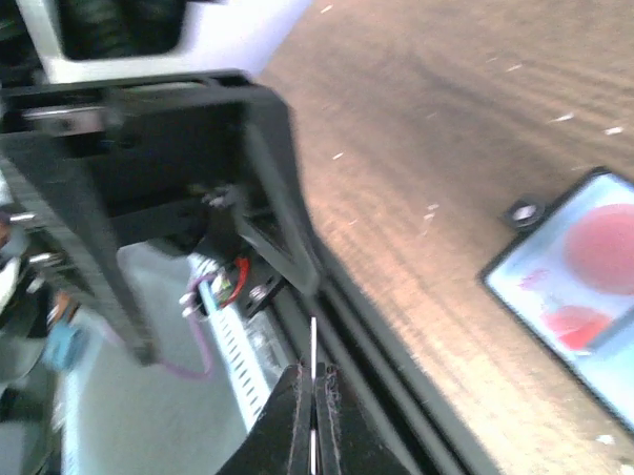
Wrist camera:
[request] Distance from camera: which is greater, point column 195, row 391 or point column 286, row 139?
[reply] Point column 195, row 391
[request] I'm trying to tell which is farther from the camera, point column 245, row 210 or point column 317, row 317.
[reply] Point column 317, row 317
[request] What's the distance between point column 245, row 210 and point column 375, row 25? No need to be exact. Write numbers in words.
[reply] Thirty-eight centimetres
